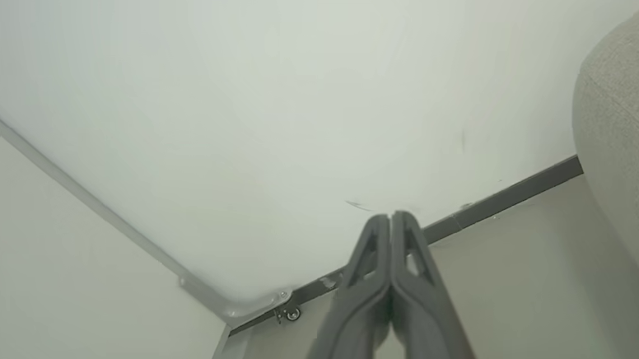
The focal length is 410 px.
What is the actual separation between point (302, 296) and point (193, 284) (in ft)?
0.946

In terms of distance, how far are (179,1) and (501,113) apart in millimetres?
601

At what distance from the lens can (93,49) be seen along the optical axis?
0.847m

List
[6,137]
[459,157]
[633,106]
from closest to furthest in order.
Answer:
[633,106]
[459,157]
[6,137]

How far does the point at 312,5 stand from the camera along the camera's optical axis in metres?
0.723

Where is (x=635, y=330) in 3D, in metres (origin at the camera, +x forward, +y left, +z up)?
(0.494, -0.447, -0.210)

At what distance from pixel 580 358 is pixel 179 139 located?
851 mm

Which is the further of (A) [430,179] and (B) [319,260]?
(B) [319,260]

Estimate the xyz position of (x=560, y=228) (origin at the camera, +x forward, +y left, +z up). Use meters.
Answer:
(0.719, -0.460, -0.089)

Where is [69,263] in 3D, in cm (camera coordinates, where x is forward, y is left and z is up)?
(89.5, 52.4, -18.1)

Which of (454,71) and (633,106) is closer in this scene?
(633,106)

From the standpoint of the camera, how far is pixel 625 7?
0.629m

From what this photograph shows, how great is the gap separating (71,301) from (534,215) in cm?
96.3

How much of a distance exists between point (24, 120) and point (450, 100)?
89.4cm

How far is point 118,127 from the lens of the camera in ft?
3.052

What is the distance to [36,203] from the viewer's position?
0.922 metres

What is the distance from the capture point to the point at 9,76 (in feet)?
2.988

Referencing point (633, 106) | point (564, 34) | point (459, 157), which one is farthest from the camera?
point (459, 157)

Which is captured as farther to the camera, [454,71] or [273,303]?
[273,303]

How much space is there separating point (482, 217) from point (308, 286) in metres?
0.493

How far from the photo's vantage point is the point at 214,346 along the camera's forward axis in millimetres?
1038

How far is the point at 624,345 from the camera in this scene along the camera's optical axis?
0.490 meters

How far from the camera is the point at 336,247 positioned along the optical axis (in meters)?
0.994
